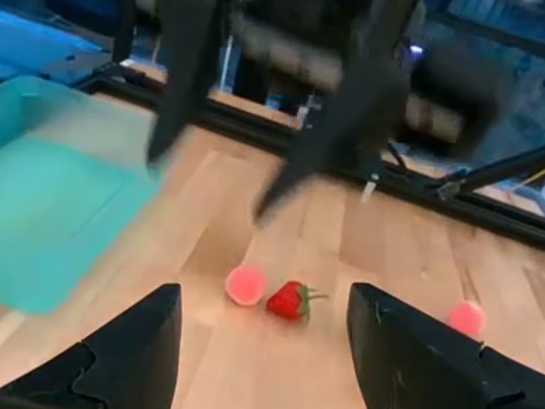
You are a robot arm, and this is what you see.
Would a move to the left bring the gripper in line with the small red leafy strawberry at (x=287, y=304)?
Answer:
No.
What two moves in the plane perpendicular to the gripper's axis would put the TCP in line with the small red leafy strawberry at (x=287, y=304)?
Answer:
You'd move 4 centimetres right and 14 centimetres down.
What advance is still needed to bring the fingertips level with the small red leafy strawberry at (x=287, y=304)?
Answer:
The small red leafy strawberry at (x=287, y=304): 26 centimetres.
